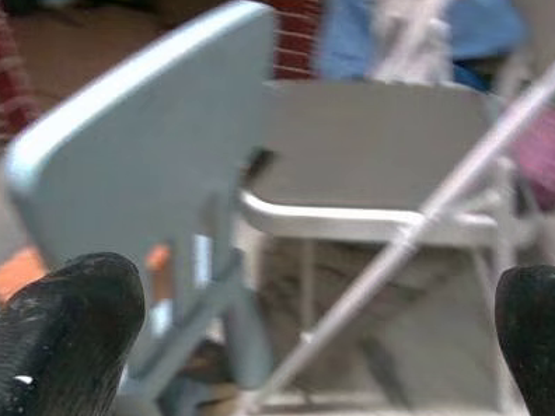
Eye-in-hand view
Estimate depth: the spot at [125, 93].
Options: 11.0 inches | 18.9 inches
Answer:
18.9 inches
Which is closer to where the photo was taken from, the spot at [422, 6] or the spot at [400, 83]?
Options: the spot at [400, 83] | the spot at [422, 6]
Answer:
the spot at [400, 83]
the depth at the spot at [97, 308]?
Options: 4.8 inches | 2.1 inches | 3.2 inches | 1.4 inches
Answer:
3.2 inches
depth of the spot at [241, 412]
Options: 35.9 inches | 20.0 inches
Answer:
35.9 inches
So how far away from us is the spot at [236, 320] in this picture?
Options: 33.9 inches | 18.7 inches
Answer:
33.9 inches
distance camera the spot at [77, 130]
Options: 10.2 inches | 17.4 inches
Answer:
17.4 inches
